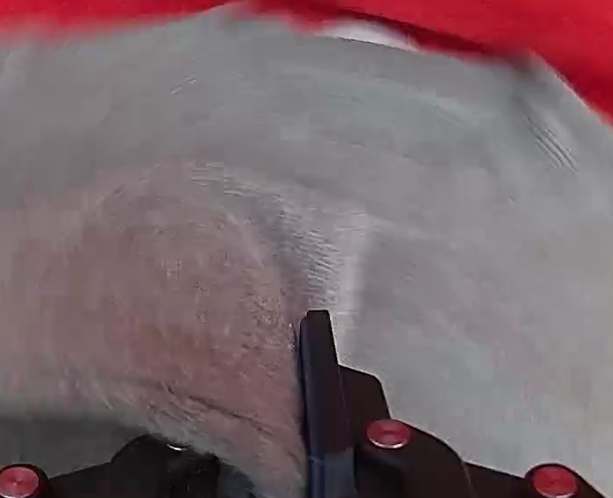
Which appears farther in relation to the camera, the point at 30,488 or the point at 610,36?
the point at 610,36

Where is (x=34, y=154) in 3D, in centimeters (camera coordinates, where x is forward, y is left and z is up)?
(18.0, 9.8, 3.2)

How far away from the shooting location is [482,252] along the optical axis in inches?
6.77

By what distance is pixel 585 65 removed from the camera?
19.8 cm

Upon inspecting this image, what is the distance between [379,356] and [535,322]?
0.175 ft

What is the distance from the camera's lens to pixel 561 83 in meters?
0.194

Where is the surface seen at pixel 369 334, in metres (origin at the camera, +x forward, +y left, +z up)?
(0.155, -0.018, -0.024)

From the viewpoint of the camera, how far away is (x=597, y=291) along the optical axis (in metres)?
0.169

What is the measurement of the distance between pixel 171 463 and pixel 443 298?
10.6 cm

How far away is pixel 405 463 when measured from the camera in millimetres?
78

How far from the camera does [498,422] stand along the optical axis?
0.149 meters

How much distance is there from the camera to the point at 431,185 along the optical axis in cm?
18.0

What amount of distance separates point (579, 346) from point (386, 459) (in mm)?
110

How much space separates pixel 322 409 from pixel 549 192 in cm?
13.2

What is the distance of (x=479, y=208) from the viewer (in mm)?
178

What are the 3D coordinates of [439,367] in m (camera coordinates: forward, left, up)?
(0.155, -0.038, -0.035)

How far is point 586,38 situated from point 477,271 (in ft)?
0.354

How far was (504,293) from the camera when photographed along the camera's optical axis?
167mm
